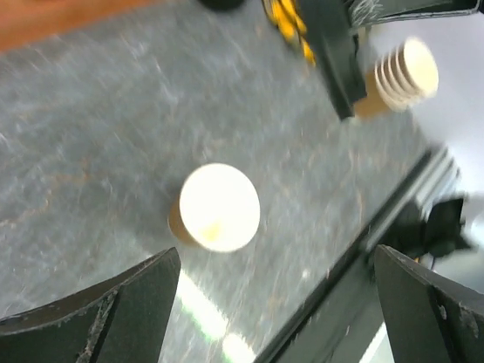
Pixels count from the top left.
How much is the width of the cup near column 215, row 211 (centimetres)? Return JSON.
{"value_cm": 8.8}
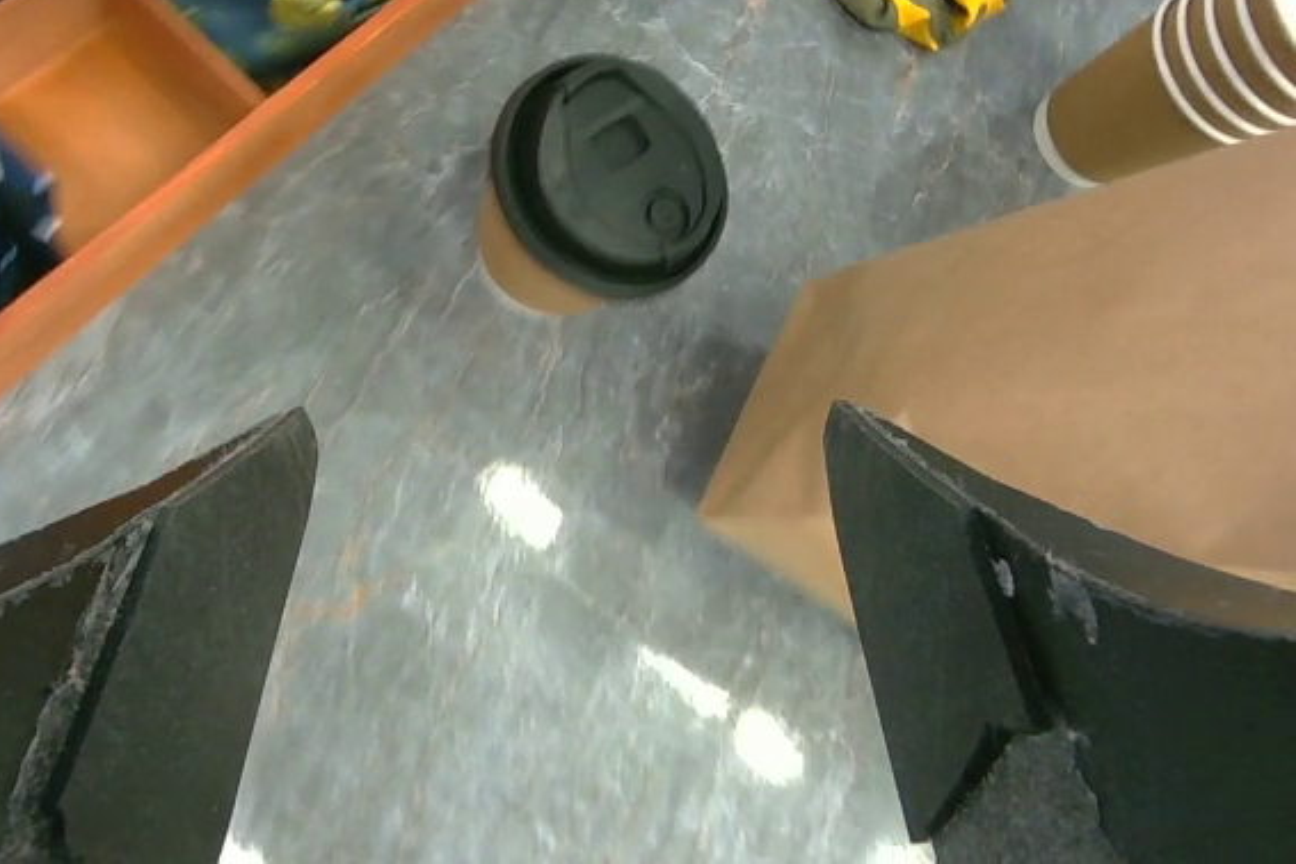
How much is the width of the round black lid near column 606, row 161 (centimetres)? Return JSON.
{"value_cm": 8.7}
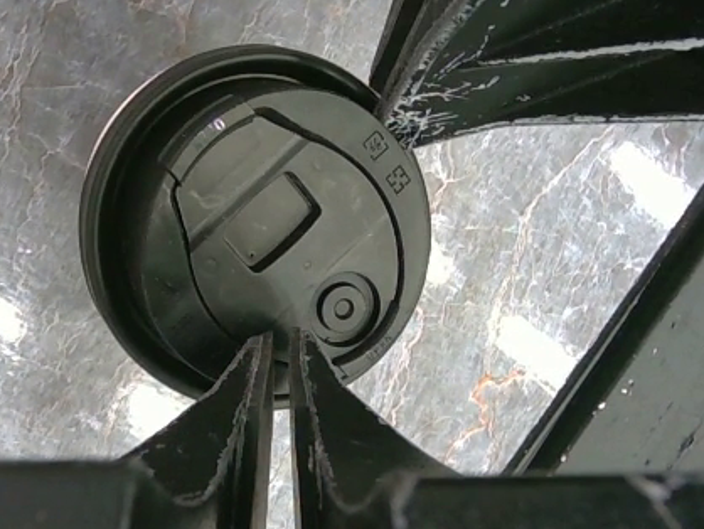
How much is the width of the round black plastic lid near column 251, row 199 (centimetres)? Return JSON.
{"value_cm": 8.0}
